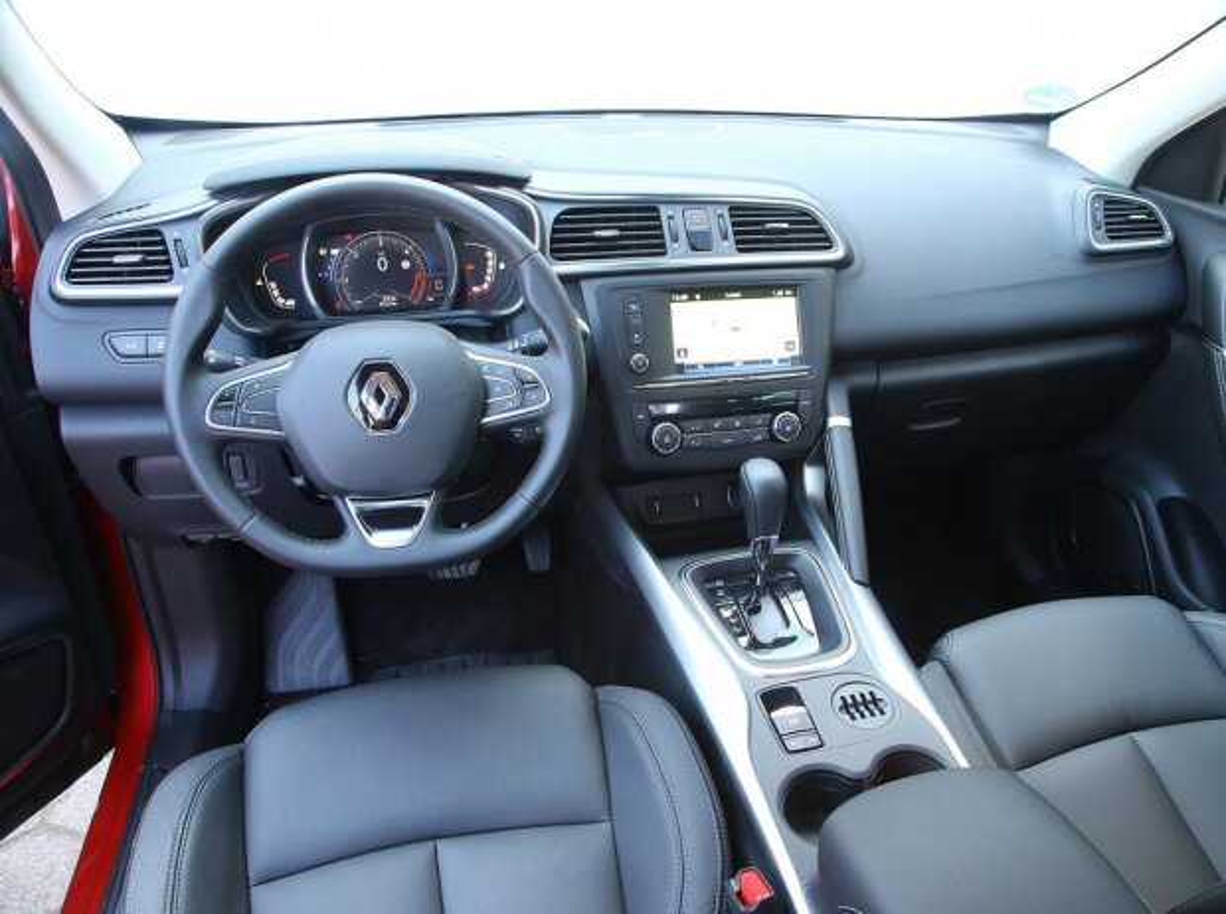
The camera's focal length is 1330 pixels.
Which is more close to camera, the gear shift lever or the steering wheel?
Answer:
the steering wheel
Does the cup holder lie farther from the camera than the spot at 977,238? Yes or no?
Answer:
no
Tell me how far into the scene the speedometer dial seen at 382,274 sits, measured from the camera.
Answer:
about 134 cm
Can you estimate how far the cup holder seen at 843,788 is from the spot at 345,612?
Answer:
about 86 cm
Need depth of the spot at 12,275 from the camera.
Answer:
about 142 cm
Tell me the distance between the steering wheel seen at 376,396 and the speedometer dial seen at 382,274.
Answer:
about 20 cm
